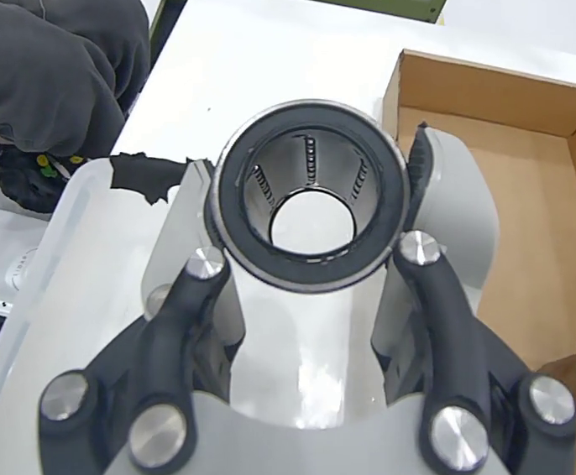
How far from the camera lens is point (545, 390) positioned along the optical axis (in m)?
0.071

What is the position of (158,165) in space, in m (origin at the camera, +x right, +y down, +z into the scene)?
(-0.075, -0.041, 0.233)

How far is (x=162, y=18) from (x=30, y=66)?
1.544 ft

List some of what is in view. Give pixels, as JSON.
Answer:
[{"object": "steel bearing sleeve", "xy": [311, 205]}]

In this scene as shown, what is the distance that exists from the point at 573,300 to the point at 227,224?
0.335m

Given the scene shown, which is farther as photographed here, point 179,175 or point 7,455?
point 7,455

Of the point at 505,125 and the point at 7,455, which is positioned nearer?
the point at 7,455

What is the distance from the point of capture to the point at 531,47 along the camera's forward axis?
0.452m

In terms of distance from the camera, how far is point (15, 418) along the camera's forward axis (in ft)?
0.898

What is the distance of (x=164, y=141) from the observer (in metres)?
0.363

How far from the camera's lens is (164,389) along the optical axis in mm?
72

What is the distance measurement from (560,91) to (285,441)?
16.25 inches

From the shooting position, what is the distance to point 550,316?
0.315 meters

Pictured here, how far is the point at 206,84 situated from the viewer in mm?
394

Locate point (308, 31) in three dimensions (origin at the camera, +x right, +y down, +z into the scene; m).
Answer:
(0.020, -0.240, 0.438)

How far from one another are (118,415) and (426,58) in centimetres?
35.7

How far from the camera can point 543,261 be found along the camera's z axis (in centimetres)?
33.4

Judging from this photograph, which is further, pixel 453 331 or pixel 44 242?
pixel 44 242
